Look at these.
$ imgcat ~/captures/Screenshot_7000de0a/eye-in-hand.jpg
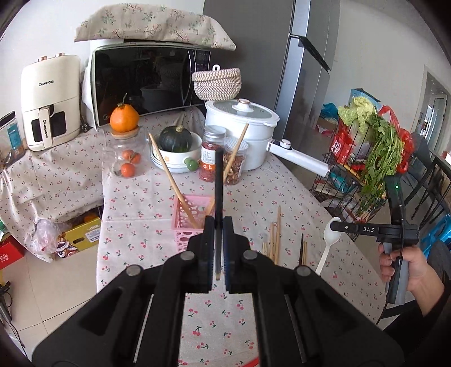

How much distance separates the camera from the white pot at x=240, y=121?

16.9 in.

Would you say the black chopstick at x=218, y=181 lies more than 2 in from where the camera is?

Yes.

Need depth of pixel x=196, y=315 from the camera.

8.3 in.

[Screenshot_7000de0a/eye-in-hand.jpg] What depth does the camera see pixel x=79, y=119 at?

16.7 in.

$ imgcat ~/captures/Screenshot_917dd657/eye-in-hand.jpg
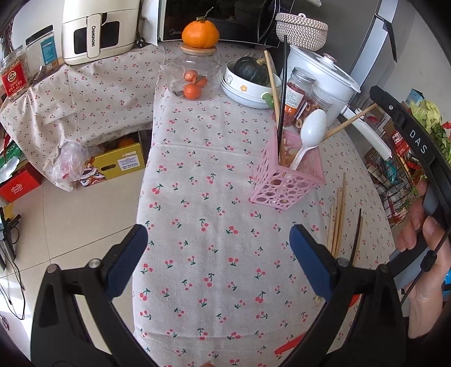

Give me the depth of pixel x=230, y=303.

7.0 in.

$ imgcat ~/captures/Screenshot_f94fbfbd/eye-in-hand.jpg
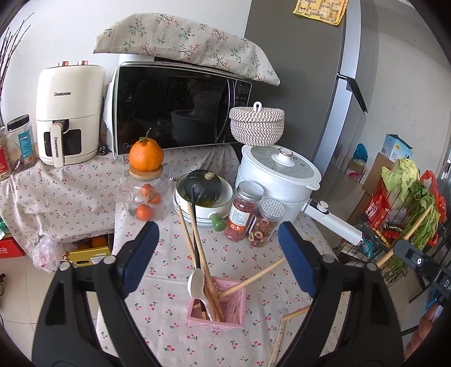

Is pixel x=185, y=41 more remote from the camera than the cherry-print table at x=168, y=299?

Yes.

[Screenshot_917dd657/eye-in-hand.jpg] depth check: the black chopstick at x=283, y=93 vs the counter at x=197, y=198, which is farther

The counter.

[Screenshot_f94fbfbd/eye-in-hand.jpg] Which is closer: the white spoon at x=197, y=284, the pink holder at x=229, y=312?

The white spoon.

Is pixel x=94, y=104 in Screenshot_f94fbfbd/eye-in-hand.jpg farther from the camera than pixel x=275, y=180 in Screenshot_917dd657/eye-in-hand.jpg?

Yes.

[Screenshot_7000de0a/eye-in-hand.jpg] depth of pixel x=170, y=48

17.6 in.

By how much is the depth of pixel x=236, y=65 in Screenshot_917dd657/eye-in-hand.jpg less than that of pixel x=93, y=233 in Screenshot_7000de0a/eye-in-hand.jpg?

5.9 in.

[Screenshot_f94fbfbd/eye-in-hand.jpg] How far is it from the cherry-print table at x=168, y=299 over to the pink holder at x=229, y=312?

4.5 in.

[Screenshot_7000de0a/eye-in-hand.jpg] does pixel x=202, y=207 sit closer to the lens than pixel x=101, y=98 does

Yes.

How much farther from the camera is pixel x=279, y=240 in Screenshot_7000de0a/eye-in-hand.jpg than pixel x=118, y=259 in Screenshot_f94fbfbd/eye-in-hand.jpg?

11.4 in.

